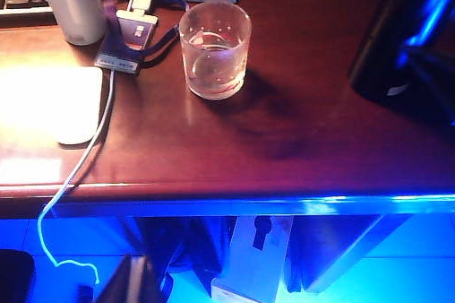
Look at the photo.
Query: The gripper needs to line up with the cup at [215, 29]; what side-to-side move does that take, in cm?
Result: Right by 5.3 cm
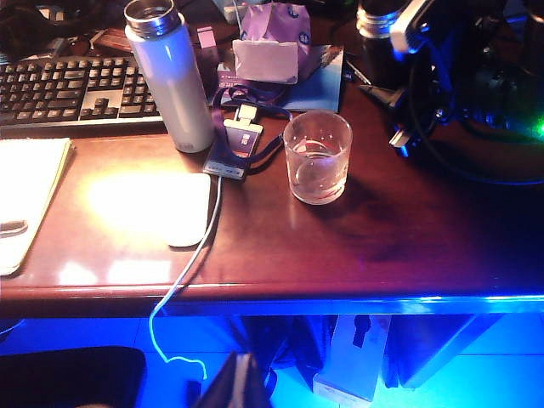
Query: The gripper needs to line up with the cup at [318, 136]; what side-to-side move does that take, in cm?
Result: Right by 5.4 cm
